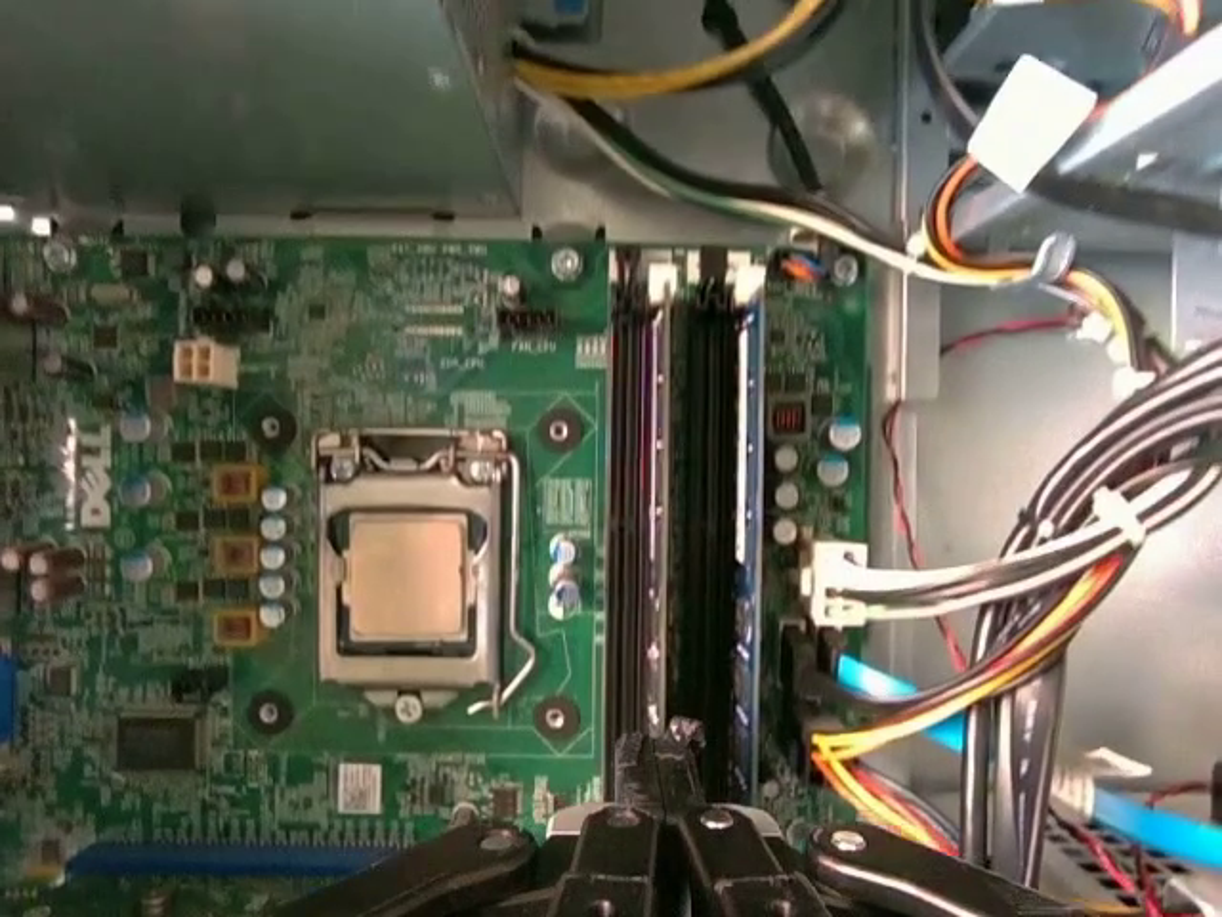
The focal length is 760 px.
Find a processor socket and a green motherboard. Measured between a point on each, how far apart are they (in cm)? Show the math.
Processor socket: pixel (405, 579), depth ≈ 19.2 cm
Green motherboard: pixel (442, 325), depth ≈ 19.8 cm
Difference in the image plane ≈ 6.6 cm
Depth difference = 19.8 − 19.2 = 0.6 cm
Straight-line distance = √(difference in the image plane² + depth difference²) = √(6.6² + 0.6²) = 6.6 cm
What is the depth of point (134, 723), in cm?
19.6
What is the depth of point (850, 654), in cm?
19.0
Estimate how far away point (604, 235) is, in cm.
20.8
